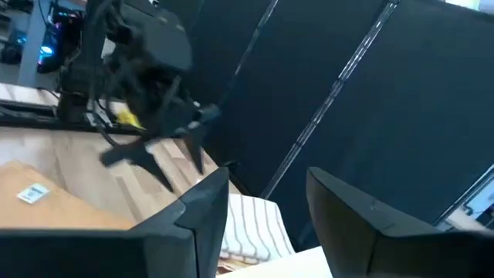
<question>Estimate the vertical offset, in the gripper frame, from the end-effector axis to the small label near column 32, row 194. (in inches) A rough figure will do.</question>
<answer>down 6 inches</answer>
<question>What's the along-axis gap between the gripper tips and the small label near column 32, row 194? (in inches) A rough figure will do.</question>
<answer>9 inches</answer>
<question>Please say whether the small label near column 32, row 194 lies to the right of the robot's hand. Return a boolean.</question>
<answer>false</answer>
